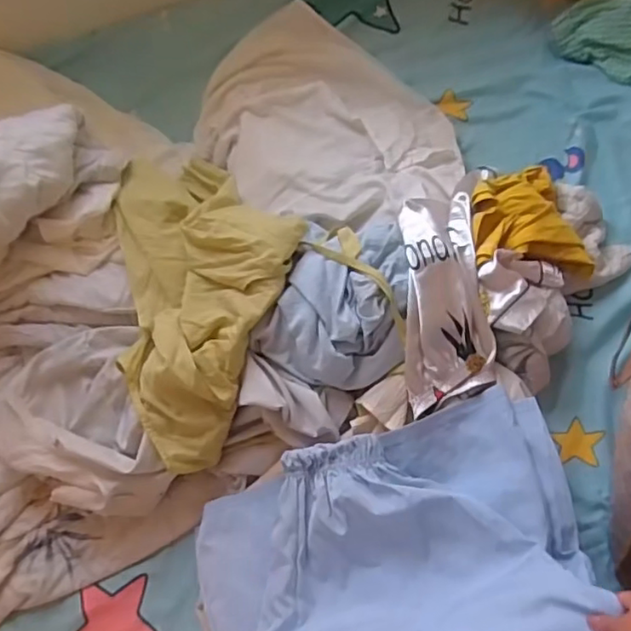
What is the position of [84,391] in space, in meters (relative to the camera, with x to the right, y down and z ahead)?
(-0.307, 0.112, 0.859)

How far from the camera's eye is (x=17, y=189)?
843 millimetres

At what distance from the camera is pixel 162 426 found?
76.8 centimetres

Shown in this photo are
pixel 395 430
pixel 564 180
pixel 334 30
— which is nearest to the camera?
pixel 395 430

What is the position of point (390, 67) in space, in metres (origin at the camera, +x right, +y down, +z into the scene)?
(0.137, -0.408, 1.072)

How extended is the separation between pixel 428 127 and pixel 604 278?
0.36m

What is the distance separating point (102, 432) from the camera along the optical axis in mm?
841

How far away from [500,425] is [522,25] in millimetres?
739

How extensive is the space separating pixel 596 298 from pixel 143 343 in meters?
0.65

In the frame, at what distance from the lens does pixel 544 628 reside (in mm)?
488

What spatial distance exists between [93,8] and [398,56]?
1.631ft

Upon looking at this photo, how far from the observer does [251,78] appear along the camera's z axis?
1.06 m

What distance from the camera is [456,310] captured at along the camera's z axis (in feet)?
2.41

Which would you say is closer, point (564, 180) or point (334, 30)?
point (564, 180)

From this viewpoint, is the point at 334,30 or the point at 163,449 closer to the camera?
the point at 163,449

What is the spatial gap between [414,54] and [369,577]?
86.6cm

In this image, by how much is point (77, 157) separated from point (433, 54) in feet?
1.96

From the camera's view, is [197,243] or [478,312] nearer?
[478,312]

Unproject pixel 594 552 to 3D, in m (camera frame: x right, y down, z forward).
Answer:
(0.361, 0.306, 0.689)

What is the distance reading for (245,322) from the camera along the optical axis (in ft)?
2.53

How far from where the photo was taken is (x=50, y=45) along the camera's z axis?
112.6cm

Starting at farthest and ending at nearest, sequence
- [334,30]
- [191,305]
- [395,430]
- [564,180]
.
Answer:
[334,30] > [564,180] > [191,305] > [395,430]

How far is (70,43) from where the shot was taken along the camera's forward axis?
112.7 cm
